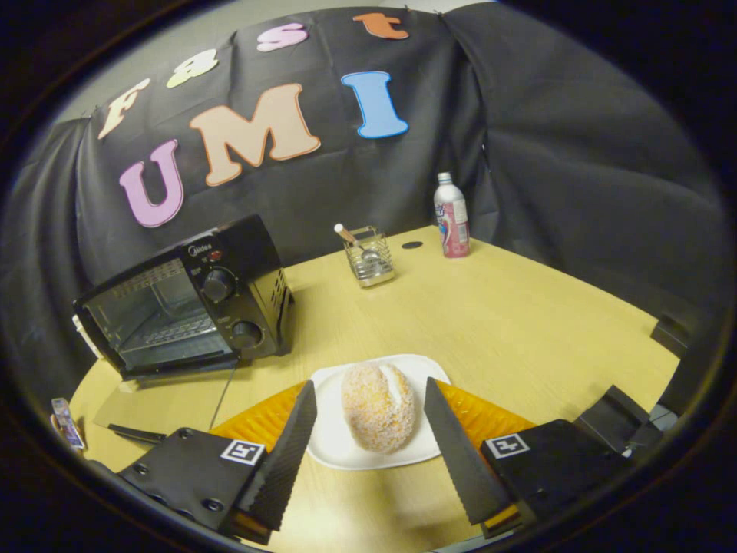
1. Estimate depth: the white plate at pixel <342, 449>. I need it in centimetres.
15.9 cm
2. Let me know the depth of the black toaster oven at pixel <185, 303>. I need it in centimetres.
43.4 cm
3. I need the actual distance from the black toaster oven at pixel <185, 303> to the bottle at pixel <451, 216>, not the on-screen one. I need it in centimetres.
58.8 cm
4. Please tell me the depth of point <435, 124> as seen from the camera. I need it in centimetres.
64.8 cm
